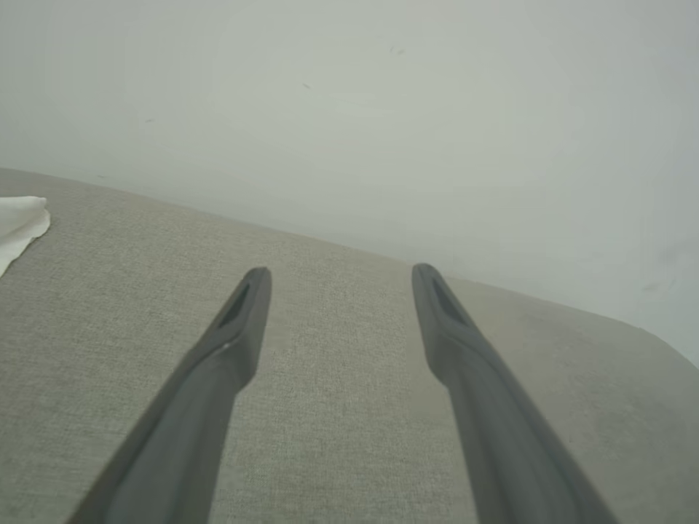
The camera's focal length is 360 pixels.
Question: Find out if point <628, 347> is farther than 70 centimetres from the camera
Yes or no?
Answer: no

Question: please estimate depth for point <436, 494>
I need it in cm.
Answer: 22.5 centimetres

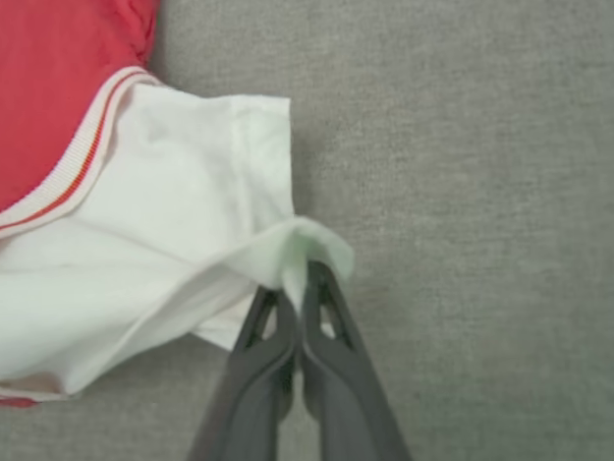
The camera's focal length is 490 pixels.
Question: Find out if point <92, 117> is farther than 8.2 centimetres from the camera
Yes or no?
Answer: yes

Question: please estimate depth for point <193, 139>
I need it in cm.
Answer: 15.6 centimetres

